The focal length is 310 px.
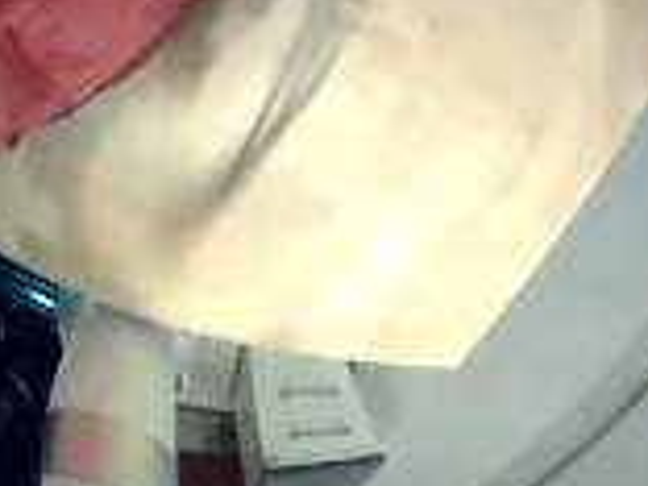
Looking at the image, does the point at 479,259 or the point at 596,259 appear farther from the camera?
the point at 596,259

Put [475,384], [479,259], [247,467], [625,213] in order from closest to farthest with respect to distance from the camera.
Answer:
1. [479,259]
2. [625,213]
3. [475,384]
4. [247,467]

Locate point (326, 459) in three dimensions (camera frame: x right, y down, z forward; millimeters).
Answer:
(-41, 666, 894)

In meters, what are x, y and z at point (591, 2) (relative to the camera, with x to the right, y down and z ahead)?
(0.191, -0.194, 0.136)

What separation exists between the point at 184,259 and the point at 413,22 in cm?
19.9

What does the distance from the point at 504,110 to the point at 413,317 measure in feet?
0.66

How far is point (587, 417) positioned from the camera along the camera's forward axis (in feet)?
1.58

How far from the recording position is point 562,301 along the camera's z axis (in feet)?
1.99

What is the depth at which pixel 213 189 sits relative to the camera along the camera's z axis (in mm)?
186

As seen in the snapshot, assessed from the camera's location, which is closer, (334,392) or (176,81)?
(176,81)

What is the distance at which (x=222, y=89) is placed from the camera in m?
0.16

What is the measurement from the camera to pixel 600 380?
47.9 cm

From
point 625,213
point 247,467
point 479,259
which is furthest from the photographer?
point 247,467

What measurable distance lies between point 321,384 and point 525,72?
3.902 ft

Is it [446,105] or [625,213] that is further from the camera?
[625,213]

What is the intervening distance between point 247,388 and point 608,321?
1.17 metres

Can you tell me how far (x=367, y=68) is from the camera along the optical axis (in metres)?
0.16

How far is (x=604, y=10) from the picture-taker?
0.14 metres

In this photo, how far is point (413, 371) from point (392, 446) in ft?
1.00

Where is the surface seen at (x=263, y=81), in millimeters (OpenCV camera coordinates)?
(-36, -83, 158)

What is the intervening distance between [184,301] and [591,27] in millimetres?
376

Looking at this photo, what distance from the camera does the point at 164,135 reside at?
164 mm

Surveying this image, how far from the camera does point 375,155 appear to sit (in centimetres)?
19.0
